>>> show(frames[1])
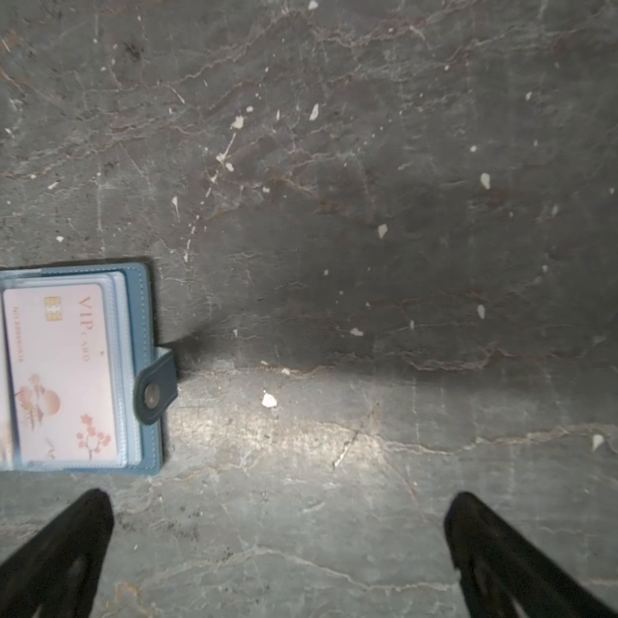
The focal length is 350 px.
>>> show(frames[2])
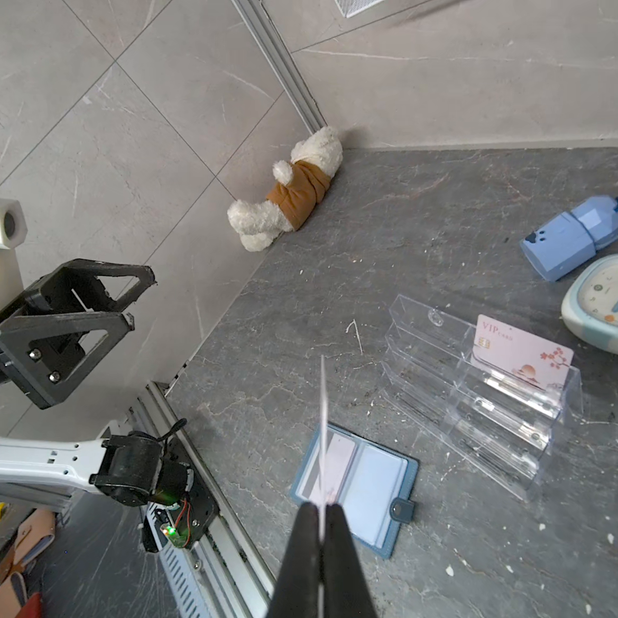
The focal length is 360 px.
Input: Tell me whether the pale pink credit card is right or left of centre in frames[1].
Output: left
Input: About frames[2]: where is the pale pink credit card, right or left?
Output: right
